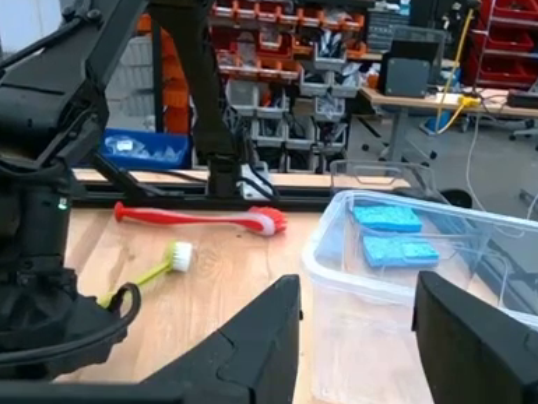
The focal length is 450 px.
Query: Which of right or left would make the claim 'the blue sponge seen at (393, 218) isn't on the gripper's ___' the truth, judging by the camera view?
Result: left
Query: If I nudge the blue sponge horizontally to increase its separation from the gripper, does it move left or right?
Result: right
